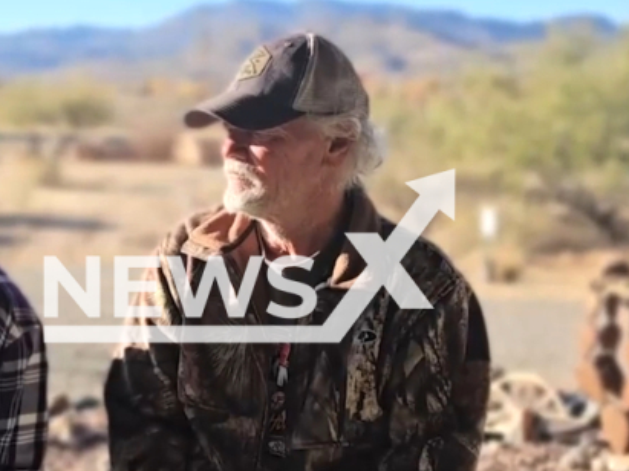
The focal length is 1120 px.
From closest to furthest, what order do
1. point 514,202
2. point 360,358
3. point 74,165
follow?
point 360,358, point 514,202, point 74,165

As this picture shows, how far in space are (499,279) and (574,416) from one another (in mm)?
9455

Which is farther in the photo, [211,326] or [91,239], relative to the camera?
[91,239]

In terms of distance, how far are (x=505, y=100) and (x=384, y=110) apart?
4895 mm

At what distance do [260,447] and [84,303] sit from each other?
162cm

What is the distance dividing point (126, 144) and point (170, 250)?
111 ft

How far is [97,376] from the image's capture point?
761cm

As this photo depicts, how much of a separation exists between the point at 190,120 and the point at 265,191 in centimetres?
27

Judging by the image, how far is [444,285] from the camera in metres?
2.11

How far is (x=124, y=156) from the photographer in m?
34.3

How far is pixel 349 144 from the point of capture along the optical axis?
2.15 meters

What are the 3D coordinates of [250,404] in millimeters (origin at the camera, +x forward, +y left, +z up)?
(2111, 122, -321)

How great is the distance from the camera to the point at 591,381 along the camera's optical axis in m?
5.22

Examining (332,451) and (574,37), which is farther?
(574,37)

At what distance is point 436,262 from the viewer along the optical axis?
212cm

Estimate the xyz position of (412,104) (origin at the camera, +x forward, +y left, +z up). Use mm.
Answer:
(22606, -1946, 2606)

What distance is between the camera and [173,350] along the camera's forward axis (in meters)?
2.15

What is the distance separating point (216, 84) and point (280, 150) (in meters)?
62.2

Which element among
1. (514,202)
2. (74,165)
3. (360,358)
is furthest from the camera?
(74,165)

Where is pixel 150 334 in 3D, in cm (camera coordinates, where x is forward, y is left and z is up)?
(216, 32, -19)

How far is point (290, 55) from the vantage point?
209cm

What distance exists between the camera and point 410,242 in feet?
7.07

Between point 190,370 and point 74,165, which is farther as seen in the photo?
point 74,165
